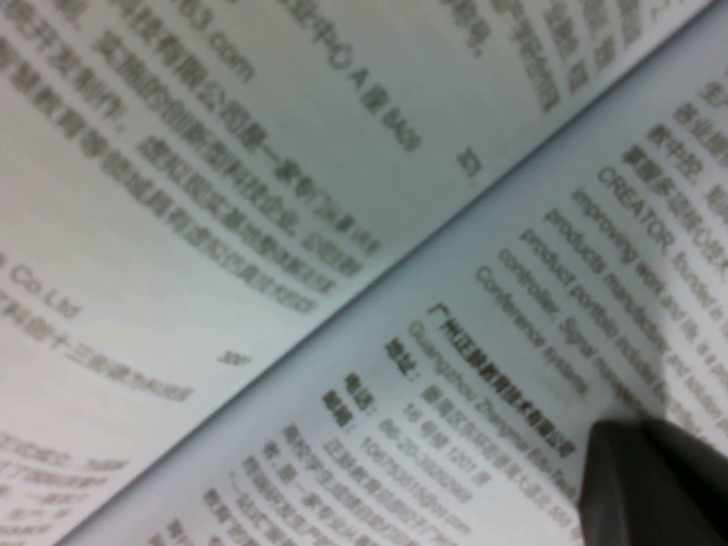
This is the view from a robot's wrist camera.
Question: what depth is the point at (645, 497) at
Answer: approx. 9.0 centimetres

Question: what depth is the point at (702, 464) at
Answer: approx. 9.8 centimetres

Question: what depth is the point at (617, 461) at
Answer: approx. 10.0 centimetres

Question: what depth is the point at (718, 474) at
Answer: approx. 9.5 centimetres

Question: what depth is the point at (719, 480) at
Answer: approx. 9.4 centimetres

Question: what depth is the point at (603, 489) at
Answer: approx. 10.6 centimetres

